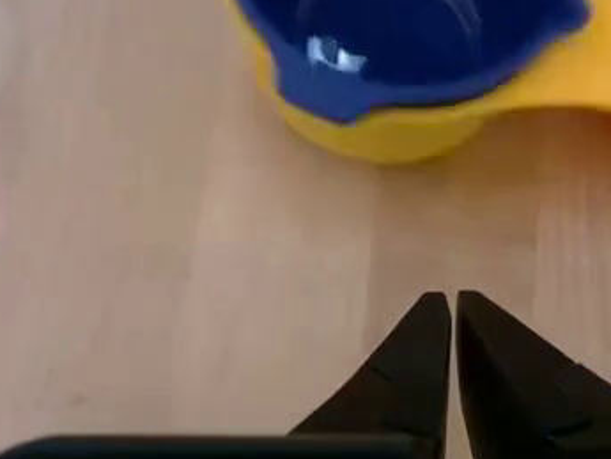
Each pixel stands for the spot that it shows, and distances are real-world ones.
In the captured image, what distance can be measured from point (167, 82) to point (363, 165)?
0.198 feet

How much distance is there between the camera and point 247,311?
0.157 m

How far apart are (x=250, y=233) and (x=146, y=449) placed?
125 millimetres

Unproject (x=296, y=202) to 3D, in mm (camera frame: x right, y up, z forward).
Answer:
(-2, 7, 163)

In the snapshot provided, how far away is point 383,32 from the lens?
147 millimetres

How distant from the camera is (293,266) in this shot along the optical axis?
0.522 feet

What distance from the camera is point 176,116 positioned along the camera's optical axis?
0.169 meters

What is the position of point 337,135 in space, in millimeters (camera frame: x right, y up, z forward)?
(9, 25, 155)

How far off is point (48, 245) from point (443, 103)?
0.108 m

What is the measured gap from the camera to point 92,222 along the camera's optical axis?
16.2cm

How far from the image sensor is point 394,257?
0.524 feet

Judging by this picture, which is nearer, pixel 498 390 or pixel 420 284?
pixel 498 390

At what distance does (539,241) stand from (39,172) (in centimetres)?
13.9

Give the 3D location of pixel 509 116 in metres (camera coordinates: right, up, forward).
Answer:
(0.063, 0.035, 0.169)

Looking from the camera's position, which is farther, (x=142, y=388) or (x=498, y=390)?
(x=142, y=388)

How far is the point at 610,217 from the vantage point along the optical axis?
0.162 metres

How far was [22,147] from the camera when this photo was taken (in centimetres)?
16.7

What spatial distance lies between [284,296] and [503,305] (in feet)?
0.202

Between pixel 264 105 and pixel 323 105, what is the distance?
0.054 meters

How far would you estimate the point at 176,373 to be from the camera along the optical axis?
153 mm

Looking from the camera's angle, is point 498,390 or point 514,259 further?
point 514,259
